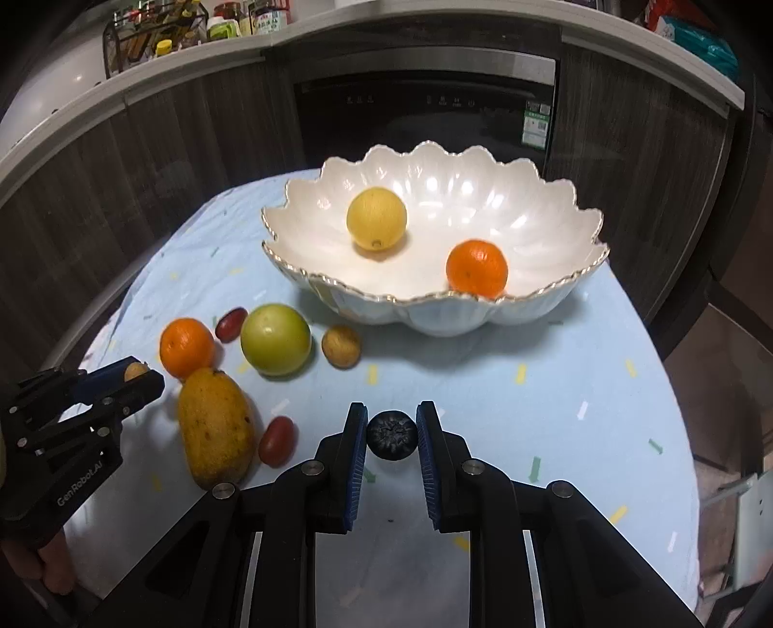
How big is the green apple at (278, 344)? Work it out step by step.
Physical size: about 4.8 cm
Edges: (259, 306), (293, 374)
Apparent size = sqrt((293 - 259)^2 + (374 - 306)^2) = 76 px
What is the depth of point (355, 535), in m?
0.12
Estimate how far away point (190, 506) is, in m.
0.13
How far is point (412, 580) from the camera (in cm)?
10.6
